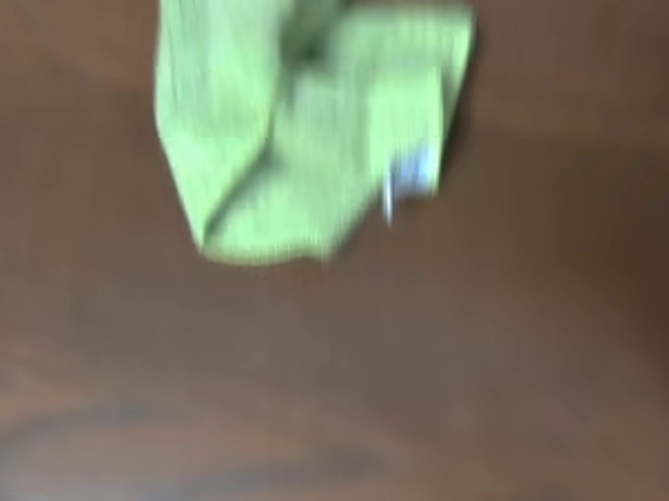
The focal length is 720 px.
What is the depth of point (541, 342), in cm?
34.1
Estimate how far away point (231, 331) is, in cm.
36.4
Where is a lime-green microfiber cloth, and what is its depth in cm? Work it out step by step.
Location: (306, 76)
Opposite edges: (156, 94), (457, 94)
Span in the image = 457 − 156 = 301 px
True span ≈ 15.6 cm
Distance from the camera = focal length × true span ÷ span in the image = 720 × 15.6 ÷ 301 = 37.3 cm
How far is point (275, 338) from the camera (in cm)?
36.1
